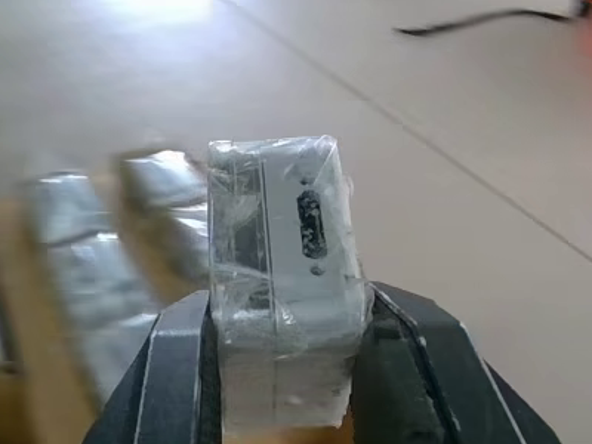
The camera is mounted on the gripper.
Which is closer: the surface at <145, 434>, the surface at <70, 71>? surface at <145, 434>
Need depth of the surface at <281, 93> from the camera. In cm, please. 41.0
quick q: the surface at <165, 221> under 12 centimeters from the cam? Answer yes or no. No.
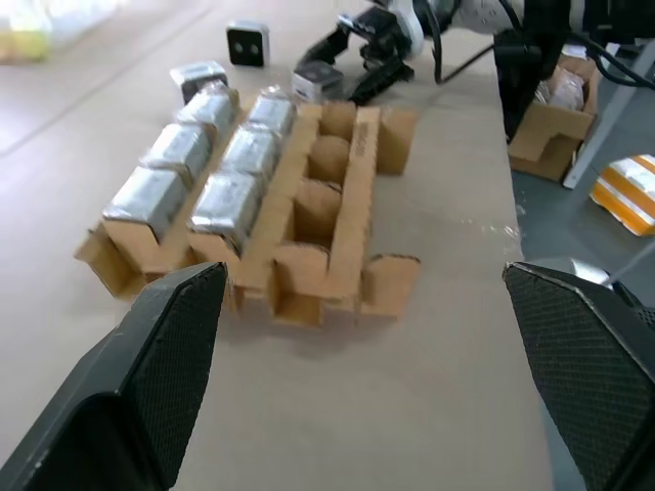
Which is closer: the surface at <628, 173>, the surface at <189, 158>? surface at <189, 158>
Need depth of the surface at <408, 14> from the camera. In cm, please. 35.7
quick q: the surface at <78, 120> under 17 centimeters from the cam? Answer yes or no. No.
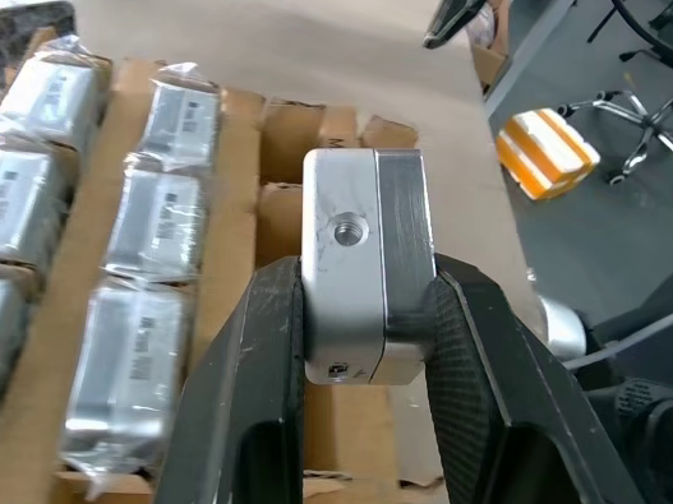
Which is closer: the surface at <494, 495>, the surface at <399, 225>? surface at <494, 495>
Need depth of the surface at <58, 378> from the camera. In cm, please. 12.4
quick q: the surface at <174, 263> under 6 centimeters from the cam? Answer yes or no. No.
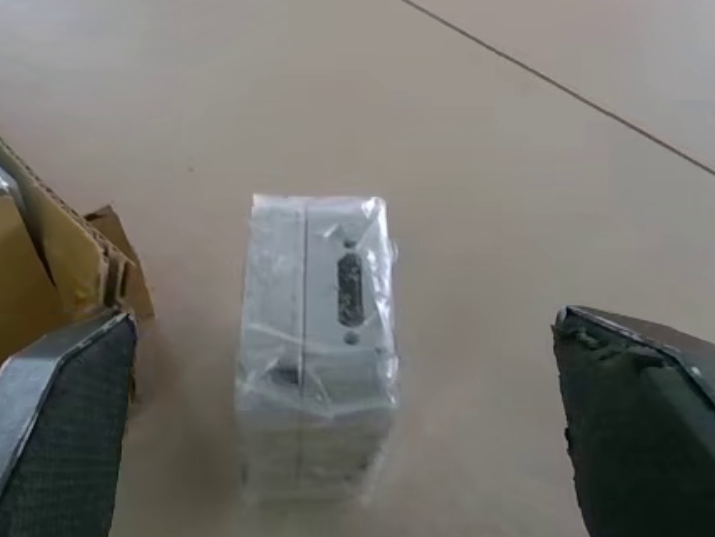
Which is closer: the surface at <25, 85>, the surface at <339, 481>? surface at <339, 481>
Need depth of the surface at <179, 337> from the camera. In cm, please. 12.9
quick q: the surface at <160, 352> under 7.4 centimeters from the cam? Answer yes or no. No.
